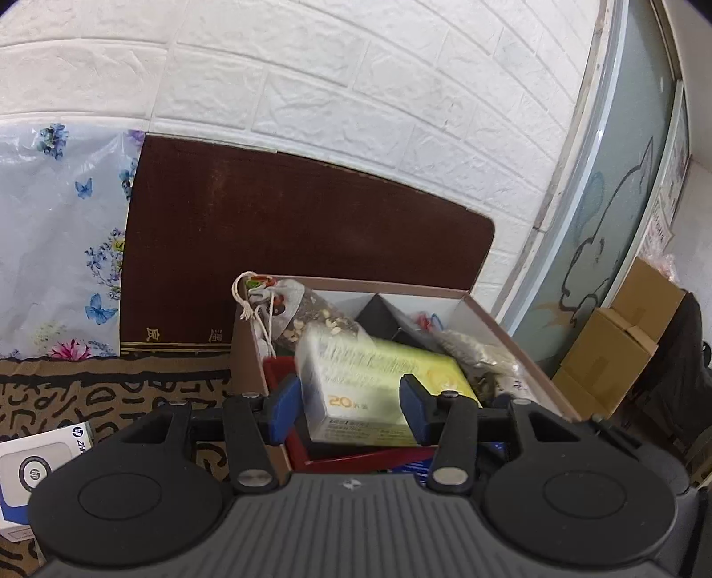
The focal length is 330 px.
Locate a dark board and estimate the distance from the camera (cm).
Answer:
[289,249], 34.1 cm

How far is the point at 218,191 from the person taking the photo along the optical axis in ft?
0.897

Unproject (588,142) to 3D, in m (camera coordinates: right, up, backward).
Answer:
(0.512, 0.342, -0.513)

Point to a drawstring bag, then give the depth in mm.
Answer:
[289,307], 263 mm

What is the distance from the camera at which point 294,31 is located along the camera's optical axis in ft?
0.796

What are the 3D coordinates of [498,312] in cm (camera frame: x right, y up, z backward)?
(33.0, -2.5, -68.9)

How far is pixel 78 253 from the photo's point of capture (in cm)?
22.8

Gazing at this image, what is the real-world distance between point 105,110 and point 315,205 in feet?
0.782

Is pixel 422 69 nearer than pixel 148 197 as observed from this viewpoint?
No

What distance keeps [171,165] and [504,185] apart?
1.654 feet

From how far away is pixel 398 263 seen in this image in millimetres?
419

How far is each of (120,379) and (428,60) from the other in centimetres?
50.4

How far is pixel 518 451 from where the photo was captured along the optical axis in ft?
0.217

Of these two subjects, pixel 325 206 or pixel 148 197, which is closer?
pixel 148 197

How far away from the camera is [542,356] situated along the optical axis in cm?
102.1

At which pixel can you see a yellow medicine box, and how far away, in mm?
[378, 391], 139 mm

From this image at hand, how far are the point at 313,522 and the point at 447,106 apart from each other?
1.497 ft

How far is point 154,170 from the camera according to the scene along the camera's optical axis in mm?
233

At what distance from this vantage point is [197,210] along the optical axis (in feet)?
0.897

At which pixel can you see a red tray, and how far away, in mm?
(370,458), 163 mm

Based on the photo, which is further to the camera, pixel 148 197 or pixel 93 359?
pixel 93 359

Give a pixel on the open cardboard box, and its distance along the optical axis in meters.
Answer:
(527, 364), 0.336 meters
